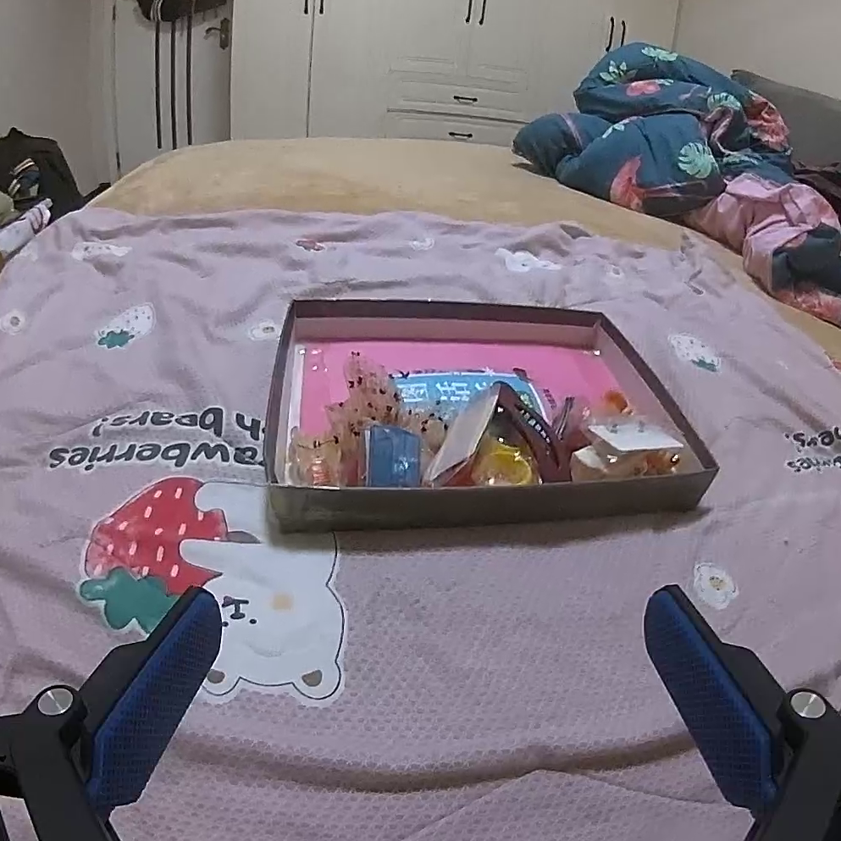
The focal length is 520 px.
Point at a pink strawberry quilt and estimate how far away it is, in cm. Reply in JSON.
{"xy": [431, 674], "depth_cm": 23.5}
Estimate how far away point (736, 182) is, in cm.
94.2
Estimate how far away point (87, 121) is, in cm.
213.5
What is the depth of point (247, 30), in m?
1.78
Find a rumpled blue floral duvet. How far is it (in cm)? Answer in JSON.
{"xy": [685, 132], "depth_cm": 99.9}
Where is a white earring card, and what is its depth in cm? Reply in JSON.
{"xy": [630, 437], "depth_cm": 34.0}
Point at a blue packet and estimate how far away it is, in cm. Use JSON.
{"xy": [395, 454], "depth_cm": 30.4}
